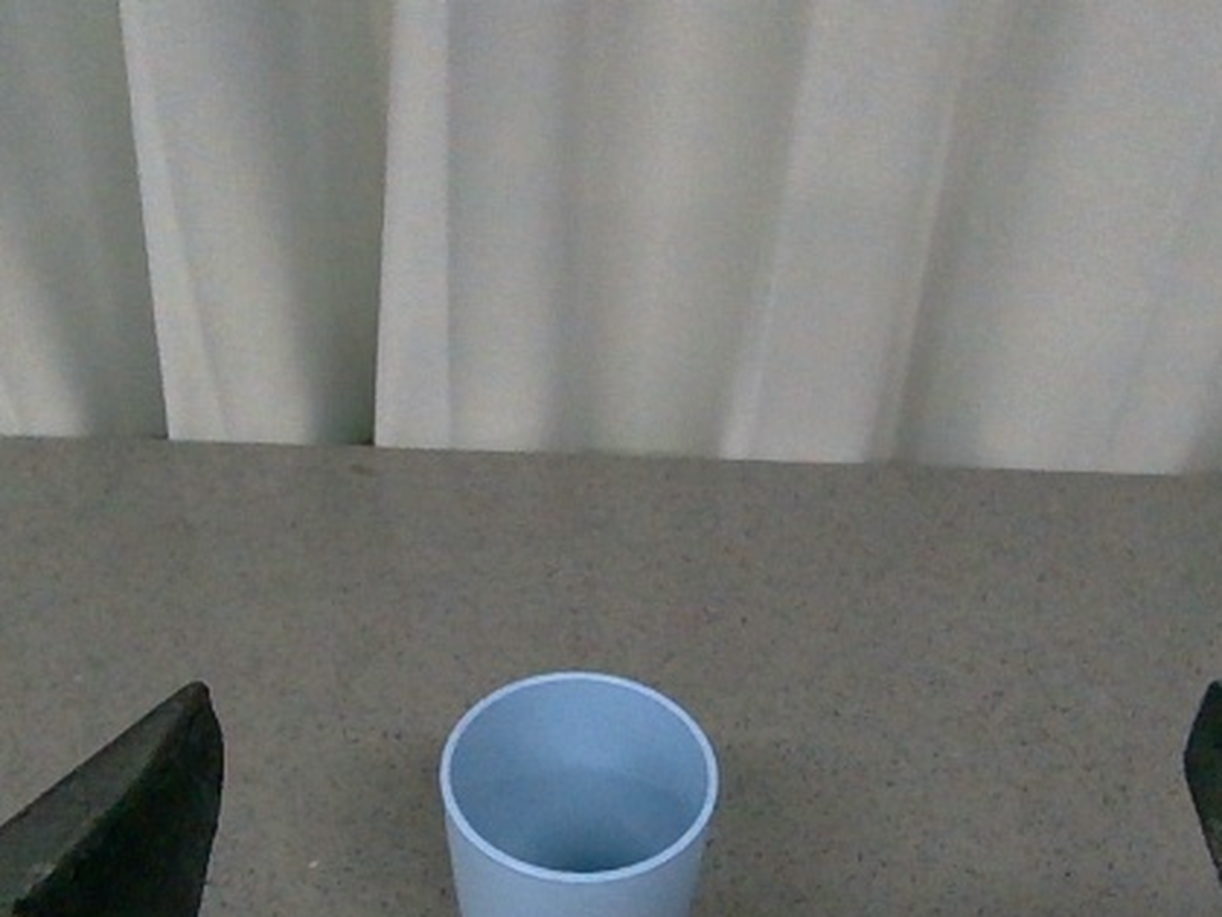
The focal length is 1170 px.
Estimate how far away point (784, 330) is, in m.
0.628
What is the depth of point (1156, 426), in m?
0.664
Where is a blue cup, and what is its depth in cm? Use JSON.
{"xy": [580, 778], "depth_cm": 37.4}
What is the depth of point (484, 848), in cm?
30.0
